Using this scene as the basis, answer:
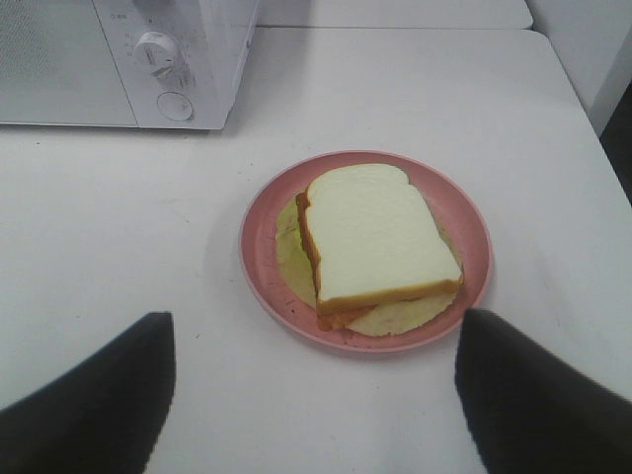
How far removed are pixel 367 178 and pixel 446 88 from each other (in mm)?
237

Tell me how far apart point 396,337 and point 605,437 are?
0.313 metres

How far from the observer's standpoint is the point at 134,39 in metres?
0.449

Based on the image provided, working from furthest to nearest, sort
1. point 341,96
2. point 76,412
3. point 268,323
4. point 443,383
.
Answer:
point 341,96 → point 268,323 → point 443,383 → point 76,412

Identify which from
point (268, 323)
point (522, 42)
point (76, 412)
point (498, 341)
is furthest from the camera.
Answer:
point (522, 42)

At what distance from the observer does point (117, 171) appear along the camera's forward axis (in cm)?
51.1

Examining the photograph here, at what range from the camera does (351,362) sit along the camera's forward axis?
1.222 feet

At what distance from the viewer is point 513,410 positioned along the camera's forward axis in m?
0.094

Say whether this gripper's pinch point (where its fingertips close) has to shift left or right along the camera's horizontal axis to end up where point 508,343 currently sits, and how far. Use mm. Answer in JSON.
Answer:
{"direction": "right", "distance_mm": 38}

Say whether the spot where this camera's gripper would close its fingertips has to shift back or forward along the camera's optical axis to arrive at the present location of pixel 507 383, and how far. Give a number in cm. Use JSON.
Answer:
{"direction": "back", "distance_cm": 2.5}

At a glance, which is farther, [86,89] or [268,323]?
[86,89]

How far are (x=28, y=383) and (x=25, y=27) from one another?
310 mm

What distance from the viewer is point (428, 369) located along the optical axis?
1.211ft

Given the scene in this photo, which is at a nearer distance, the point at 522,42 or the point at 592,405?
the point at 592,405

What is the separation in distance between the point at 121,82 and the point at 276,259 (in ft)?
0.783

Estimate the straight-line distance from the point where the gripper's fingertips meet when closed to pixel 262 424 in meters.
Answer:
0.254

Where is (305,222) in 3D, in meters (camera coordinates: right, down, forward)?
(-0.008, 0.004, 0.401)

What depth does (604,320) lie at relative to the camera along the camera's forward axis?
39.4cm

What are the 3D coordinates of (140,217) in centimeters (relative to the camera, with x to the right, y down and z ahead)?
(-16.6, 0.0, 47.0)

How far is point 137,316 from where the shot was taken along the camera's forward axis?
1.315 ft

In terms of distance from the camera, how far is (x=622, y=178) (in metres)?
0.551

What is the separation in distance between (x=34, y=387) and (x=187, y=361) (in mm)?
110

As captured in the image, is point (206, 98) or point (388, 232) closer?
point (388, 232)

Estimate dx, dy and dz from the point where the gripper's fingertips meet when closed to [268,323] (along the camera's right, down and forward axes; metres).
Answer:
(-0.039, 0.053, 0.275)

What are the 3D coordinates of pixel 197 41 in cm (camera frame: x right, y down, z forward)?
(-10.7, -15.9, 44.7)

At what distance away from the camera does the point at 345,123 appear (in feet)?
1.824

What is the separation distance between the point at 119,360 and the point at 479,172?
1.526 ft
